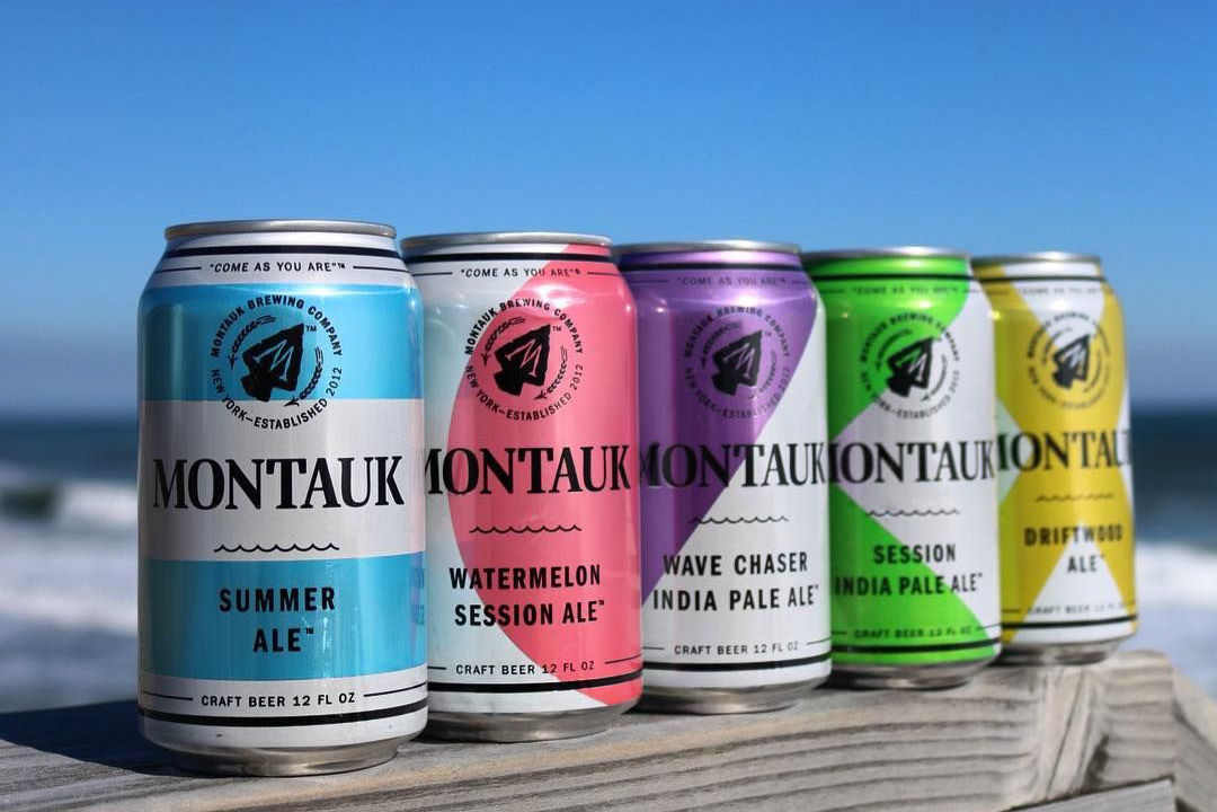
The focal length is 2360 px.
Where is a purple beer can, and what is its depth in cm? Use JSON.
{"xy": [729, 474], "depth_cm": 60.6}
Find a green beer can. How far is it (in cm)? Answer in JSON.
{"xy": [909, 468], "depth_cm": 64.1}
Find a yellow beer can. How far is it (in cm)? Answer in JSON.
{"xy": [1060, 457], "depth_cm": 68.4}
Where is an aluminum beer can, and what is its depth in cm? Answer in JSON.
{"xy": [280, 499], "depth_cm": 53.6}
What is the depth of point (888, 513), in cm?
64.3
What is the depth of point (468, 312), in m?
0.571
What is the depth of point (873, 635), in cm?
64.6
